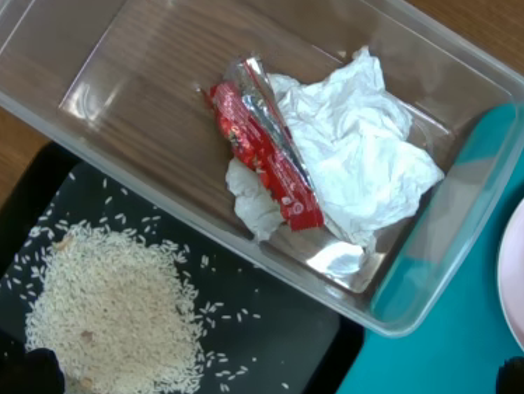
Operator: At what distance from the camera does the red wrapper at (258, 143) appear?
(1) 0.48 m (2) 0.32 m (3) 0.22 m (4) 0.71 m
Robot: (2)
Operator: Before I do anything, I need to know how wide the red wrapper at (258, 143) is. A rough figure will do.
Robot: 0.04 m
Operator: I'm curious how long the red wrapper at (258, 143) is.
(1) 0.06 m (2) 0.12 m
Robot: (2)
Operator: Estimate the camera's range to the rice at (118, 304).
(1) 0.23 m (2) 0.35 m
Robot: (2)
